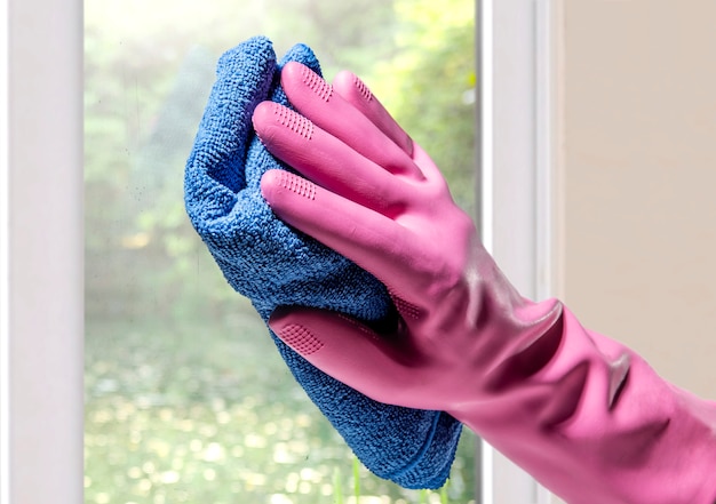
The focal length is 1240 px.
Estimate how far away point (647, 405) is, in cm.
72.3
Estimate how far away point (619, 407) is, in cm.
71.7
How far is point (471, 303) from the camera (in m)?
0.664
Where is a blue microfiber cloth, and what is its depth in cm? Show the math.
Position in the image: (297, 266)
Endpoints: (219, 61), (411, 486)
Size in the image = sqrt((411 - 219)^2 + (486 - 61)^2) = 466 px
True size ≈ 24.0 cm
Distance from the camera = focal length * true size / size in the image = 1240 * 24.0 / 466 = 63.9 cm
